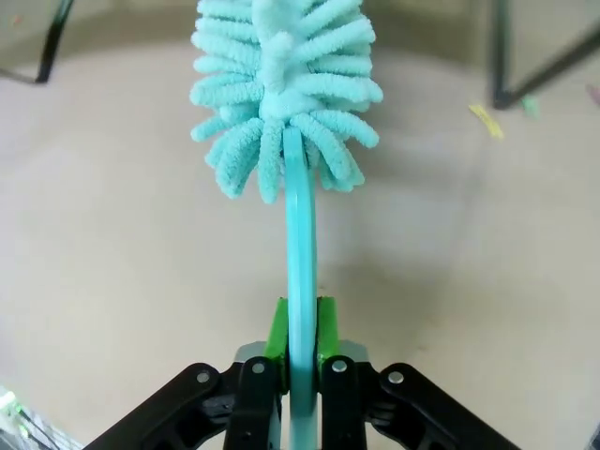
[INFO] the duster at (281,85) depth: 4 in.
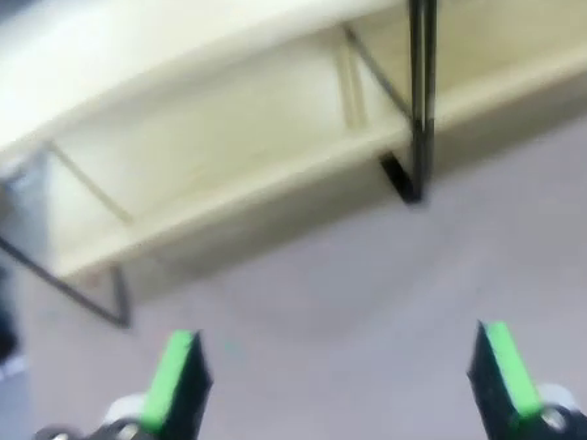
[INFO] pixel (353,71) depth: 21 in.
